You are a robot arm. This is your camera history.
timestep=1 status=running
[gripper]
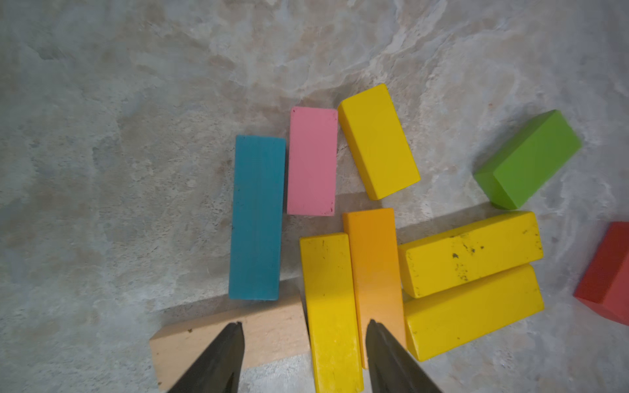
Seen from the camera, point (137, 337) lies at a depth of 0.129 m.
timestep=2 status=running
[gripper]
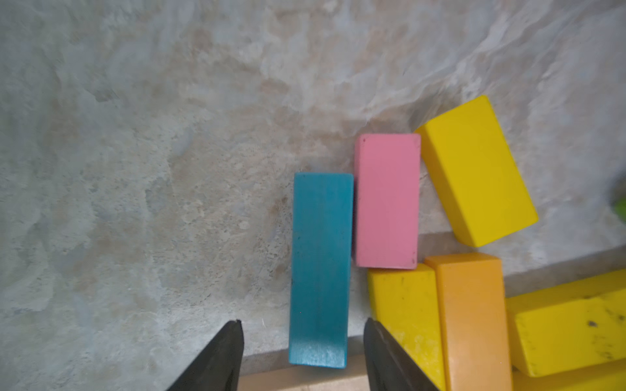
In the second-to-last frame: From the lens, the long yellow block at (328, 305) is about 0.129 m away.
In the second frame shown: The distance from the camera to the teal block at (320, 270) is 0.106 m.
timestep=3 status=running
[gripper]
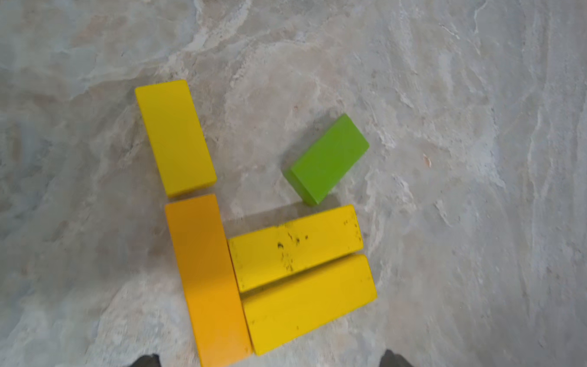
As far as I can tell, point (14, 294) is 0.136 m from the camera.
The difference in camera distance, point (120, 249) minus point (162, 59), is -0.027 m.
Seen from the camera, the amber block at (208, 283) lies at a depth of 0.152 m.
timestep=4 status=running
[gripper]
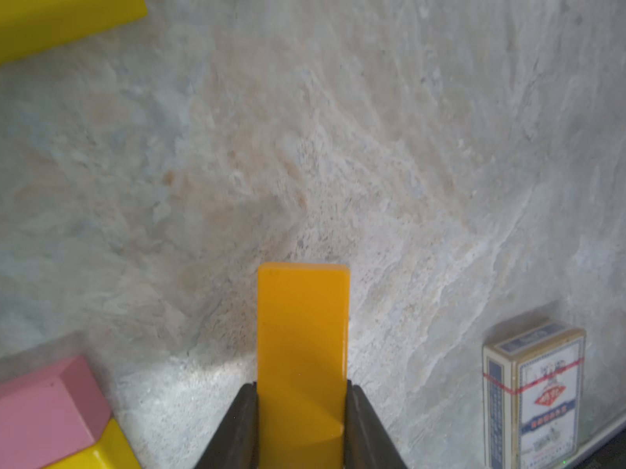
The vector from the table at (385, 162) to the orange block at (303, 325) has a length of 0.079 m.
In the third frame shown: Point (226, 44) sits 0.205 m from the camera.
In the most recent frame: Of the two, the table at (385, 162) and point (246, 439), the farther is the table at (385, 162).
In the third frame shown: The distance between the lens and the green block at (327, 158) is 0.206 m.
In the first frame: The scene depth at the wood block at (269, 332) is 0.127 m.
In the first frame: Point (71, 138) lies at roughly 0.125 m from the camera.
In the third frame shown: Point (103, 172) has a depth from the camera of 0.161 m.
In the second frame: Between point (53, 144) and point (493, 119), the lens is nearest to point (493, 119).
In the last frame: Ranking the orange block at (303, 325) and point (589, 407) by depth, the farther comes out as point (589, 407).
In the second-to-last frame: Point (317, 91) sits 0.230 m from the camera.
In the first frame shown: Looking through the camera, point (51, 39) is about 0.124 m away.
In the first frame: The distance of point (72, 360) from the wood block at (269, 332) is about 0.115 m.
